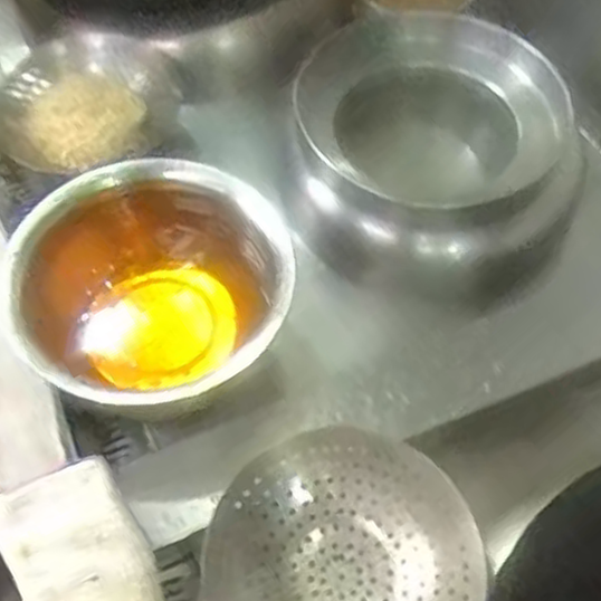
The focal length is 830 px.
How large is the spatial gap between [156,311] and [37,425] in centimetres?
18.9

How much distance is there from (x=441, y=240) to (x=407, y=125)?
177mm

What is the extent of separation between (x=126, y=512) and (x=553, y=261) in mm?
622

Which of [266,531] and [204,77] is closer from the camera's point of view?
[266,531]

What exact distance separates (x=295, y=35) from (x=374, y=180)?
265mm

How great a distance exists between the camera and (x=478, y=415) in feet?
2.850

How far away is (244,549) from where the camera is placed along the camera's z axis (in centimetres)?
77.5

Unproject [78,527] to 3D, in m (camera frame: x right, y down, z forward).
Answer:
(-0.204, 0.209, 0.760)

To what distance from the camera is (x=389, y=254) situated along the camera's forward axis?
1.022 meters

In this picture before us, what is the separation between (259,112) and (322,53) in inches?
11.34

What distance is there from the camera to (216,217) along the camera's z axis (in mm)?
933

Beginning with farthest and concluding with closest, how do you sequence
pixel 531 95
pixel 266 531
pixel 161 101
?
pixel 161 101 > pixel 531 95 > pixel 266 531

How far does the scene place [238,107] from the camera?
1254 mm

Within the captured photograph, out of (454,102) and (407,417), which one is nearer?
(407,417)

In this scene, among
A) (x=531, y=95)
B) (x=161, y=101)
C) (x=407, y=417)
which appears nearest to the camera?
(x=407, y=417)

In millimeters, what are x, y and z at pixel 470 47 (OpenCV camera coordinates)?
(208, -309, 1022)

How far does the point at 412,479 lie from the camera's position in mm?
796

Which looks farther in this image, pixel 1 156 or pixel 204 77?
pixel 204 77

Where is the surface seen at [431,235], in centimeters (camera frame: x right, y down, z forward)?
(15.4, -7.7, 98.9)

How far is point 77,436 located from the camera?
908 millimetres

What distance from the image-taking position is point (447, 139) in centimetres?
107.9

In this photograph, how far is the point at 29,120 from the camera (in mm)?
1063

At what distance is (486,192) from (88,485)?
0.546 m
